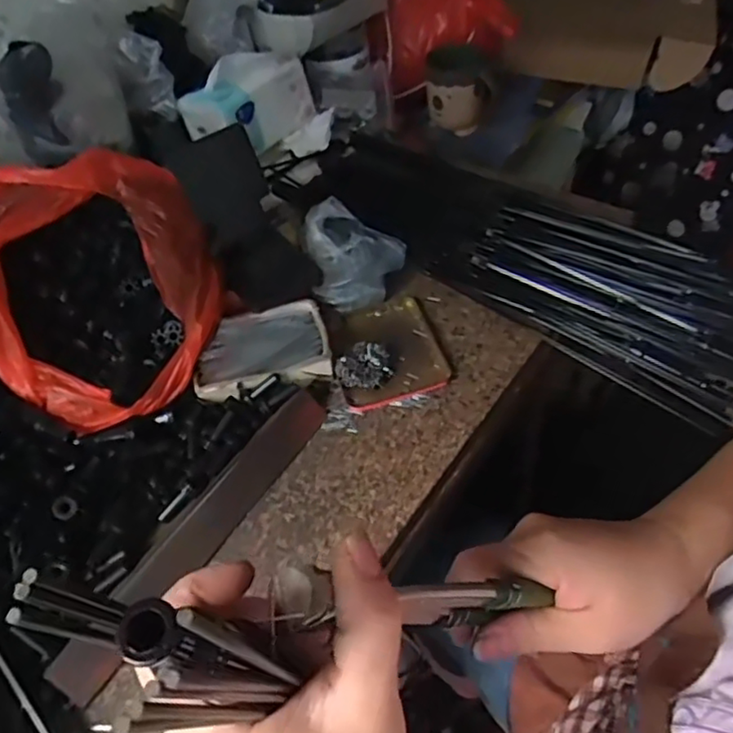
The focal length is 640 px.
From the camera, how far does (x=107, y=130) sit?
73.9cm

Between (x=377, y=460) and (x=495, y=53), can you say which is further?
(x=495, y=53)

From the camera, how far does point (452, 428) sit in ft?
1.85

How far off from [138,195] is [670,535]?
529 mm

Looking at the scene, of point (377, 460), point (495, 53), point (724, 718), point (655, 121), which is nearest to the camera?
point (724, 718)

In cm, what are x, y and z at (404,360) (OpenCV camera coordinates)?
(3.6, -0.6, 61.7)

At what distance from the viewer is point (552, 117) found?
114.4 centimetres

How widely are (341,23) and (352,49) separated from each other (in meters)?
0.04

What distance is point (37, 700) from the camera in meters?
0.44

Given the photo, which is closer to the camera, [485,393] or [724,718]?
[724,718]

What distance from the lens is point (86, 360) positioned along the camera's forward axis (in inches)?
22.72

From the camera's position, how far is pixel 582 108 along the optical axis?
131.1cm

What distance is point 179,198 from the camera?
24.06 inches

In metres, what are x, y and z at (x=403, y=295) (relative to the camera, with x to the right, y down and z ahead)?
(0.039, -0.074, 0.671)

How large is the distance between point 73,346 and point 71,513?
161 millimetres

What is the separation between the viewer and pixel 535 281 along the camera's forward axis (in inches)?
25.01

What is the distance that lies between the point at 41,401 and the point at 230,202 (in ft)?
0.83

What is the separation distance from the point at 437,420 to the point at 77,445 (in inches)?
12.39

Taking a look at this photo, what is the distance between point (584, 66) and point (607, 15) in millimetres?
151

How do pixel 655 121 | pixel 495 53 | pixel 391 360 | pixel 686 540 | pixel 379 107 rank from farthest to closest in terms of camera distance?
1. pixel 655 121
2. pixel 495 53
3. pixel 379 107
4. pixel 391 360
5. pixel 686 540

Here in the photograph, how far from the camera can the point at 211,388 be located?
22.60 inches

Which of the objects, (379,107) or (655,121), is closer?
(379,107)

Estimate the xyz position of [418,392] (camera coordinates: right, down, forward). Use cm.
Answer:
(4.8, 2.4, 59.2)
